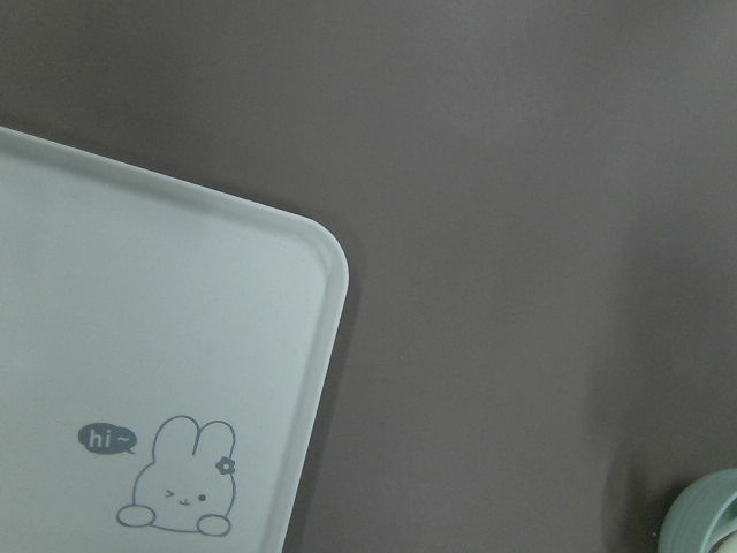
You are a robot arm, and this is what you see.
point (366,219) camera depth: 32cm
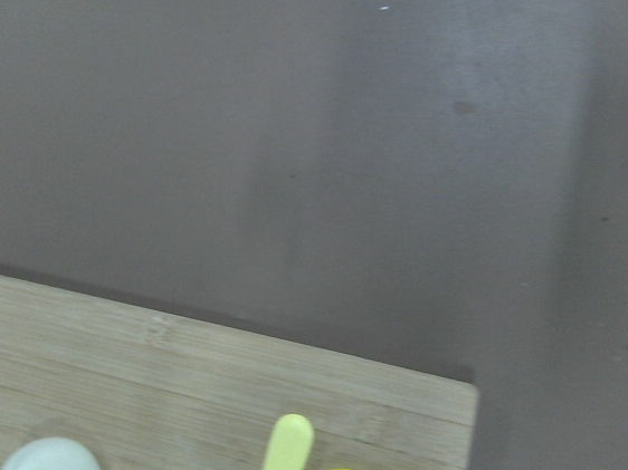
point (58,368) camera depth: 32cm
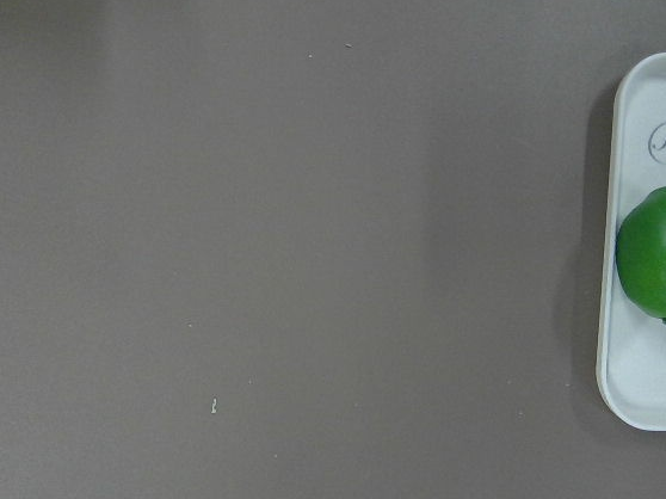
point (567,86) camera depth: 33cm
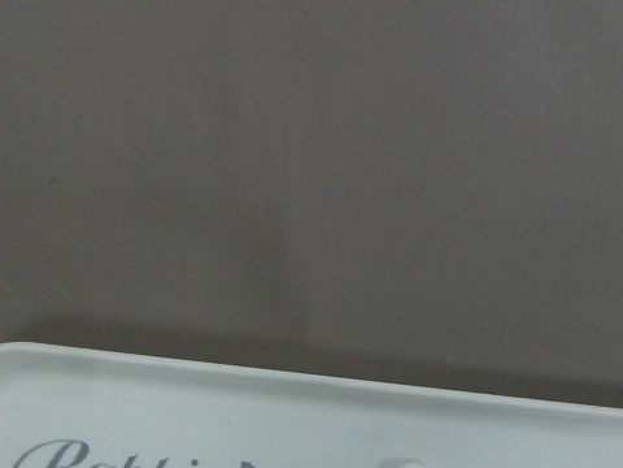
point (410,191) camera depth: 24cm
